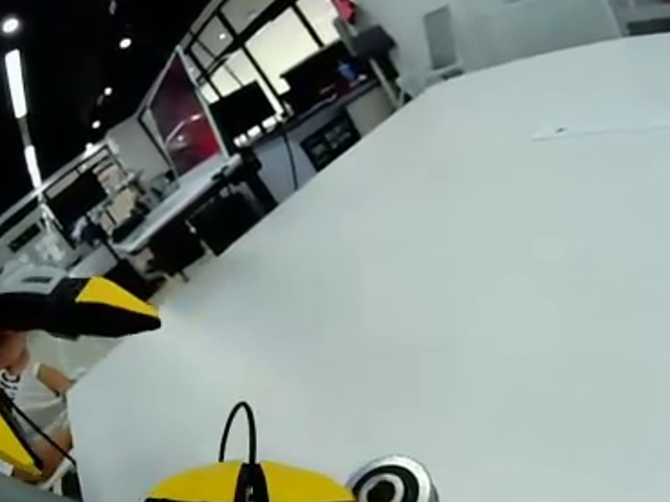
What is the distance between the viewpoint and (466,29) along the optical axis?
5.432 ft

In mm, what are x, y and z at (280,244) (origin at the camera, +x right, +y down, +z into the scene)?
(-71, -8, 501)

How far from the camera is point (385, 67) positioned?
2.171 meters

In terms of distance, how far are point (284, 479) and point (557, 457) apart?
121 millimetres

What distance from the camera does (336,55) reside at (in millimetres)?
2548

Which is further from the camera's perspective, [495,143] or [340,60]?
[340,60]

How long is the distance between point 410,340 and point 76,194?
3.101m

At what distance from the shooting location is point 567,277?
20.8 centimetres

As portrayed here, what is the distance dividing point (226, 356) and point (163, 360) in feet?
0.342

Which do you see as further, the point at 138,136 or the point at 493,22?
the point at 138,136

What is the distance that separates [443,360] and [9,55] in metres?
3.164

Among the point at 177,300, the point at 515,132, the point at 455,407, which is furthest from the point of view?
the point at 177,300

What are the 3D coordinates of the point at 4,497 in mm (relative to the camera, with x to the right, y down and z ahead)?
(-239, 191, 163)

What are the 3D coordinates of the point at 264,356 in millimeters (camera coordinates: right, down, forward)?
(-55, 86, 299)

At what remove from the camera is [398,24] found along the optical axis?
1.972 m

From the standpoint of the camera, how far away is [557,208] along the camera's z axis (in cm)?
26.8

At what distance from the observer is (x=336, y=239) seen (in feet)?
1.393

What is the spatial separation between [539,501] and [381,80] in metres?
2.323

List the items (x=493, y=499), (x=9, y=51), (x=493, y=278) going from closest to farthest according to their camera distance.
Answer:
(x=493, y=499), (x=493, y=278), (x=9, y=51)

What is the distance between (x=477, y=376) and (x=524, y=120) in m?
0.391

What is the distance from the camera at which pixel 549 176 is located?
30.8 cm

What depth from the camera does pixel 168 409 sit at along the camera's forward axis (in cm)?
28.9

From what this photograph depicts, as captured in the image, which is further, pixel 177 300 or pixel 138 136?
pixel 138 136
